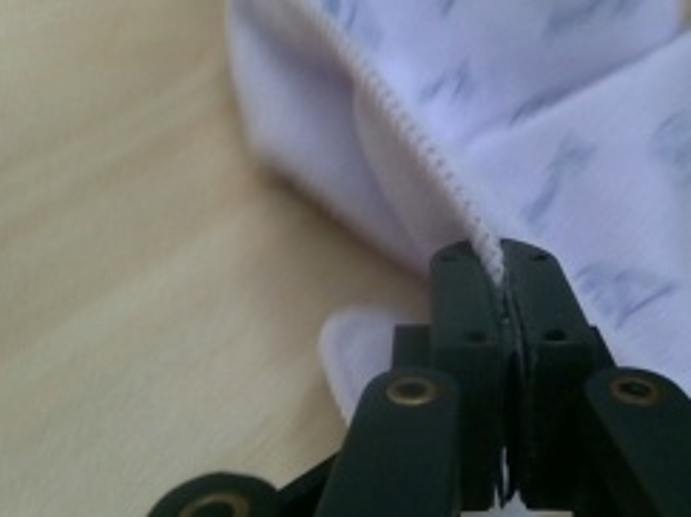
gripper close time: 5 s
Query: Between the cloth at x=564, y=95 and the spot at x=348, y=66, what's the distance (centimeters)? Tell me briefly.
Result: Close to 7.9 cm.
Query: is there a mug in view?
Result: No, there's no mug in view.
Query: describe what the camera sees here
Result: A black gripper is pinching the stitched edge of a white cloth with a faint bluish print, over a light wood-grain surface.
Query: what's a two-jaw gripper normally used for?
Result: Grasping and holding objects.
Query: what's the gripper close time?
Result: The gripper close time is 5 s.
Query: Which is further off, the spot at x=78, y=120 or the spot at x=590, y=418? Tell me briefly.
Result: I think the spot at x=78, y=120.
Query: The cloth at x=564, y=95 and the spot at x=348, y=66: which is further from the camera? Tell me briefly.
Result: My answer is the cloth at x=564, y=95.
